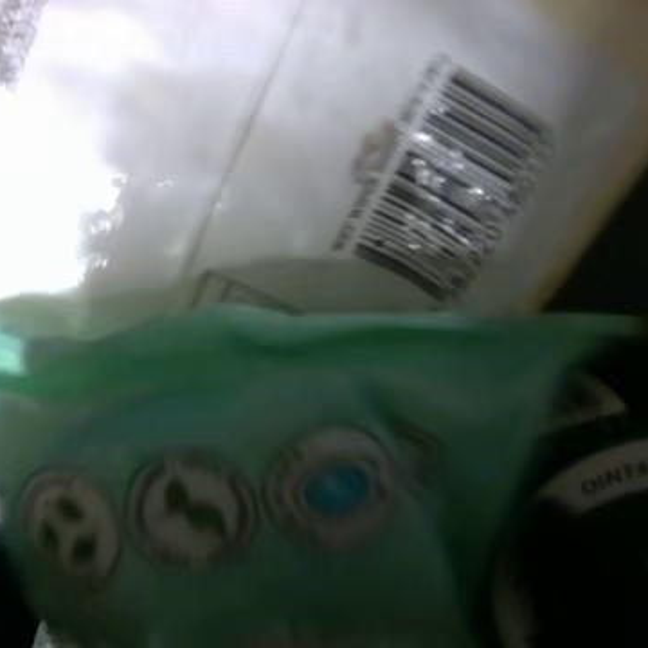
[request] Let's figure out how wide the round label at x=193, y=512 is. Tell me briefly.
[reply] Around 15 millimeters, I'd say.
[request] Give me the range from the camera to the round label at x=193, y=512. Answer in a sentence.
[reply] It's 68 millimeters away.
